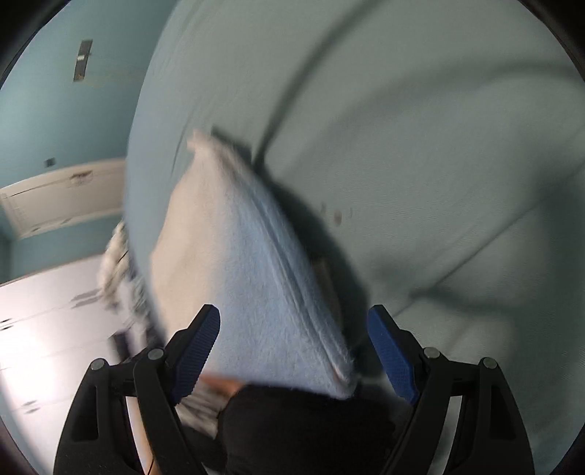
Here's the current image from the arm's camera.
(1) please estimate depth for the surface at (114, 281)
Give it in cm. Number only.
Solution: 91.5
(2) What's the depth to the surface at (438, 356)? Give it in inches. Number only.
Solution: 2.6
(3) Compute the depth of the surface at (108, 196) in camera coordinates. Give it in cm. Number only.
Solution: 170.6
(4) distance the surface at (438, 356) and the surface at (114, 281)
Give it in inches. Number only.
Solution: 52.0
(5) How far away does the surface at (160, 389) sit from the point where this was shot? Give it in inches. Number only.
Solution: 2.0
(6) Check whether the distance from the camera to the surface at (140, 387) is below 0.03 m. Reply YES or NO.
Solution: NO
